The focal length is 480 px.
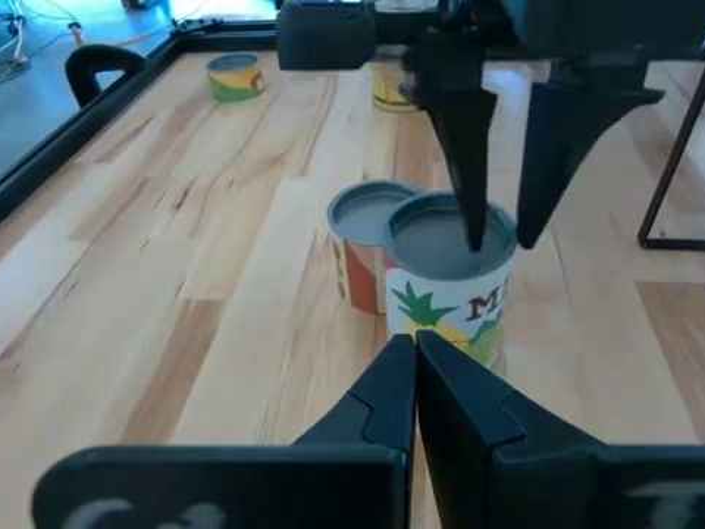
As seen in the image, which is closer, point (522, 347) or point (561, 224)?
point (522, 347)

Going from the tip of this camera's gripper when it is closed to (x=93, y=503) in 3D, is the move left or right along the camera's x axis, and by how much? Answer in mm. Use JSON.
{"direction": "left", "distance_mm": 34}

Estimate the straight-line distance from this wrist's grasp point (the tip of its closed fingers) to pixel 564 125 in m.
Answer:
0.123

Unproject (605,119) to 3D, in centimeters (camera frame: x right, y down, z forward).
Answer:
(9.5, -5.4, 17.4)

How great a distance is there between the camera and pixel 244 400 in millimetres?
260

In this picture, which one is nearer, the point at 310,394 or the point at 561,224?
the point at 310,394

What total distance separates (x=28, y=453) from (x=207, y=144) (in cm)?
31.8

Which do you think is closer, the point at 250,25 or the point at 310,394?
the point at 310,394

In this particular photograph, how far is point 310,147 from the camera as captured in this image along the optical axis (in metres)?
0.459

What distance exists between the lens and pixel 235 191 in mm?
412

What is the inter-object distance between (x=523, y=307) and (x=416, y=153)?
7.82 inches

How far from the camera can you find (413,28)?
0.173 m

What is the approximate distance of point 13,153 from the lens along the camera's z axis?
234.9cm

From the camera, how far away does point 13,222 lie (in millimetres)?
402

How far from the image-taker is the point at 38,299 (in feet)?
1.089

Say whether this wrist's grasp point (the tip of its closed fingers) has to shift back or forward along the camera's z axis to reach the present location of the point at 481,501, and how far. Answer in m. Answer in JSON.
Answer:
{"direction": "back", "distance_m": 0.048}

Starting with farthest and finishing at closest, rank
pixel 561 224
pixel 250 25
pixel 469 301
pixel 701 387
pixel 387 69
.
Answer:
1. pixel 250 25
2. pixel 387 69
3. pixel 561 224
4. pixel 701 387
5. pixel 469 301

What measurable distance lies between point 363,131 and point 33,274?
1.005 ft

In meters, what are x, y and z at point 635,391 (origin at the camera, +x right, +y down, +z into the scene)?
(0.149, 0.067, 0.244)

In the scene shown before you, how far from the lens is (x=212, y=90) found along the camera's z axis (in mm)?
555

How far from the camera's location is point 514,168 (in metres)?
0.407

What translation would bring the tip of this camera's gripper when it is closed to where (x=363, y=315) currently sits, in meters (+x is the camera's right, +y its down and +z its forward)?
(-0.007, 0.011, 0.189)

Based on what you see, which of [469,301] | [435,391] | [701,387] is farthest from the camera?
[701,387]

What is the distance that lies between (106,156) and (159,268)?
0.198 meters

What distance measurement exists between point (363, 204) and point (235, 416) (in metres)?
0.143

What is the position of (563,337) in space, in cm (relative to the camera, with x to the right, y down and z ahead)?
(12.3, 4.3, 27.4)

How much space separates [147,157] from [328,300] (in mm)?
272
